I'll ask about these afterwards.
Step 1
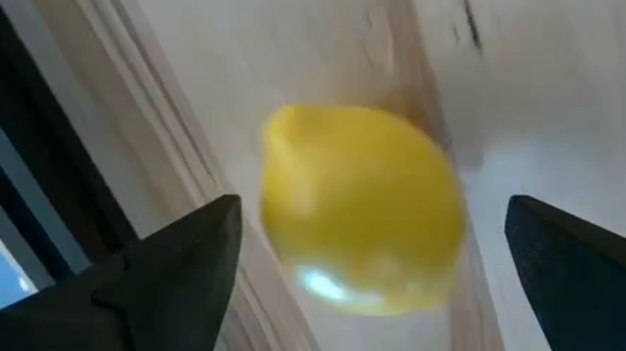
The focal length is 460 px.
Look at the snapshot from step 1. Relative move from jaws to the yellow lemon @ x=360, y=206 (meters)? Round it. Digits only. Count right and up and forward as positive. (-0.01, 0.01, -0.01)
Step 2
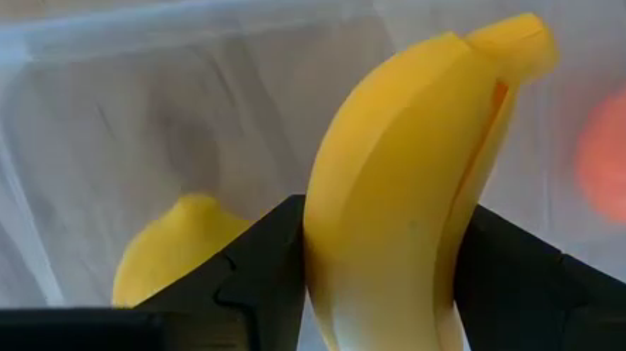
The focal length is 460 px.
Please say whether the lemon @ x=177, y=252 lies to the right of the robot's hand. Nope.
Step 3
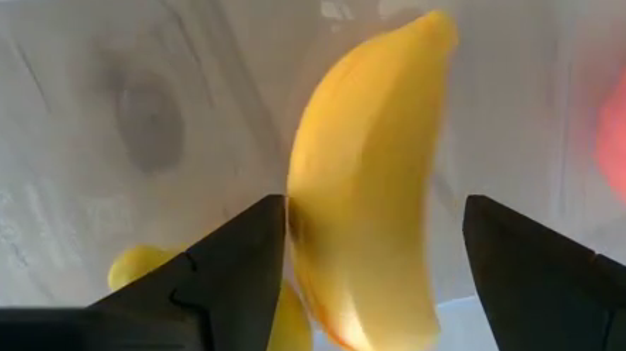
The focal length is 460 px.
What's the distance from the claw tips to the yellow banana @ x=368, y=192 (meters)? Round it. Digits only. 0.01
